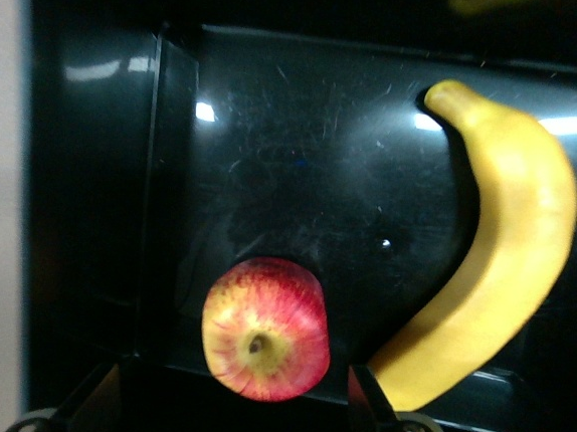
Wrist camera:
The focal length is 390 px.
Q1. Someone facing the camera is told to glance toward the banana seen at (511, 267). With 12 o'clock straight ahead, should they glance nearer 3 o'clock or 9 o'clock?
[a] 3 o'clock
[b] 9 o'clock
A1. b

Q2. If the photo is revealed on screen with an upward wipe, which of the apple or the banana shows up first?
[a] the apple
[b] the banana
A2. a

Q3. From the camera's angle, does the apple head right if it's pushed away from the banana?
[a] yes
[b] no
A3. b

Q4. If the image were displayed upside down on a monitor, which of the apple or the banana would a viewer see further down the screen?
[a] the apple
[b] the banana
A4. b

